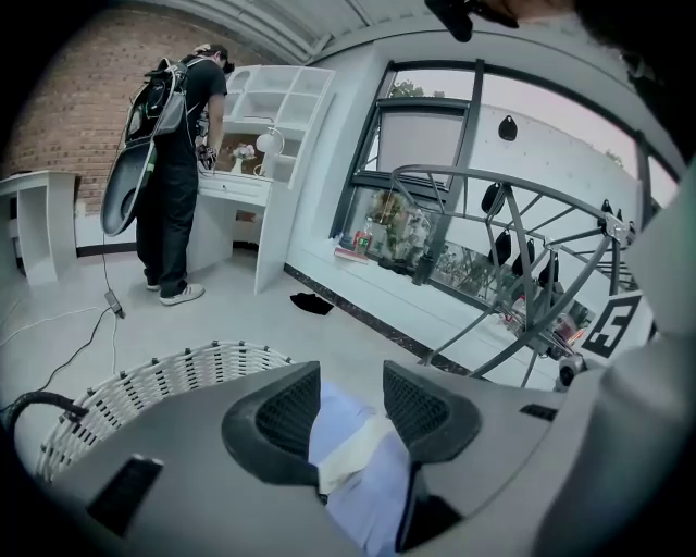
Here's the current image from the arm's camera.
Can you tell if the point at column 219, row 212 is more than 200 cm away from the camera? nope
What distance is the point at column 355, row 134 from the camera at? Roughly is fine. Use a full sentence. The distance between the camera and the point at column 355, row 134 comes out to 120 cm.
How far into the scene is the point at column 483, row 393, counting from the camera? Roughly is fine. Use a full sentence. The point at column 483, row 393 sits 6 cm from the camera.
